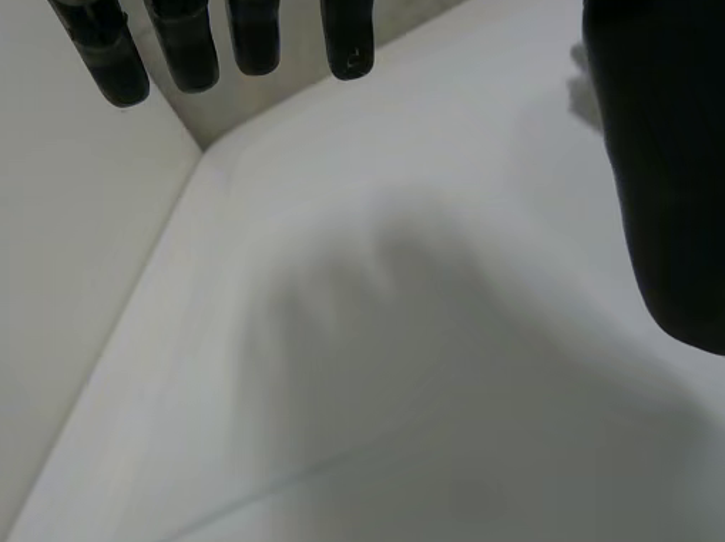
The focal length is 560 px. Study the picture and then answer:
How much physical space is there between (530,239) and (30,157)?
1.048 ft

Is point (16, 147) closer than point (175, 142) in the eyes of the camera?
Yes

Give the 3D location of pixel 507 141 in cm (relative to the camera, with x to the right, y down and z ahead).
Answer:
(7.5, -6.7, 28.5)

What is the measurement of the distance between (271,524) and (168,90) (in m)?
0.561

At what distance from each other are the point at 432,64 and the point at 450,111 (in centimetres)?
12.7

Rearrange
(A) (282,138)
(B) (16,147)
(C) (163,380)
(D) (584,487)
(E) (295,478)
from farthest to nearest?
(A) (282,138)
(B) (16,147)
(C) (163,380)
(E) (295,478)
(D) (584,487)

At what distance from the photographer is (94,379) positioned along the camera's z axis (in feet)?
1.022

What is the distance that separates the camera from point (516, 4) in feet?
1.588

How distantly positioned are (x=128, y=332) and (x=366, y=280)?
6.72 inches

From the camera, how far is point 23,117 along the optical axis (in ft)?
1.205

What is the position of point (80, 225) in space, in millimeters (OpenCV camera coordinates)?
(-189, -31, 372)

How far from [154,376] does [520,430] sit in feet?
0.634

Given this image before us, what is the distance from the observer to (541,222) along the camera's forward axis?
21.8cm

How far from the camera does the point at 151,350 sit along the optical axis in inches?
11.92

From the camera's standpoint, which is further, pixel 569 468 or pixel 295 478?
pixel 295 478

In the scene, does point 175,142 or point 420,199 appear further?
point 175,142

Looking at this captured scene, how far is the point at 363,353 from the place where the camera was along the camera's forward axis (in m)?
0.211

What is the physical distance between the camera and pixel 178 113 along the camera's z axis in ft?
2.075

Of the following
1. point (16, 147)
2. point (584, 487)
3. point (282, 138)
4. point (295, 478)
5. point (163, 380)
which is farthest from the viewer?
point (282, 138)

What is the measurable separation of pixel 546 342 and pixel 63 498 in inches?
8.14

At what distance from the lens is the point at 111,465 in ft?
0.780

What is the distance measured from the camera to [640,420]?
13.9cm

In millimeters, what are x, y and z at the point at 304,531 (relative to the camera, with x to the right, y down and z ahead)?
(-17, 75, 164)
